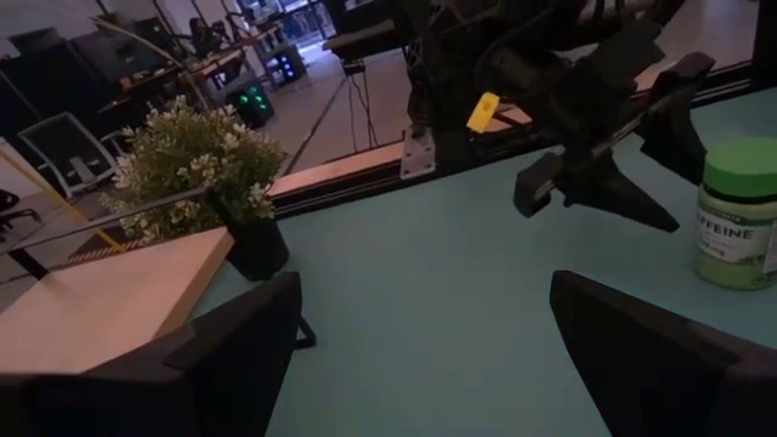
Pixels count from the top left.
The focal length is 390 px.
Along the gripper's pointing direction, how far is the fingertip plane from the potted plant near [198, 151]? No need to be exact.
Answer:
~11 in
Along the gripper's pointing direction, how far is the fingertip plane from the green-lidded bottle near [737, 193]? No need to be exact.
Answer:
~5 in
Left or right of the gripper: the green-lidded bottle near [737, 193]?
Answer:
Right
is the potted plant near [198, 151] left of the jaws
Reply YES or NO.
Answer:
YES
